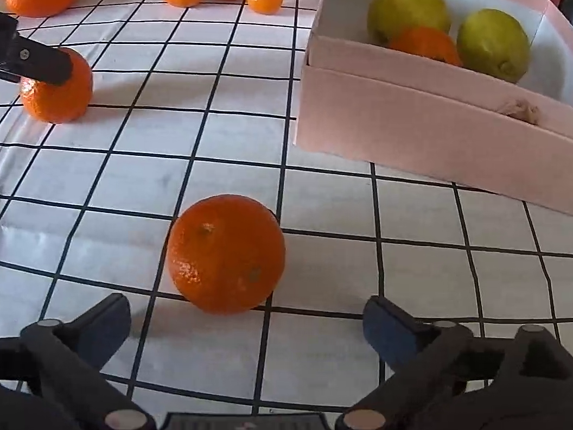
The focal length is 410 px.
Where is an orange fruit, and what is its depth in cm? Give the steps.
Pixel: (227, 247)
Opposite edges: (225, 194), (225, 313)
Size in the image = 313 - 194 = 119 px
True size ≈ 4.2 cm
Depth = focal length × true size / size in the image = 410 × 4.2 / 119 = 14.5 cm
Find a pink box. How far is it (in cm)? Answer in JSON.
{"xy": [371, 103], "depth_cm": 17.9}
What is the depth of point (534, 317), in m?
0.151
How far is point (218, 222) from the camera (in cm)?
13.7
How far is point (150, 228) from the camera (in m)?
0.183
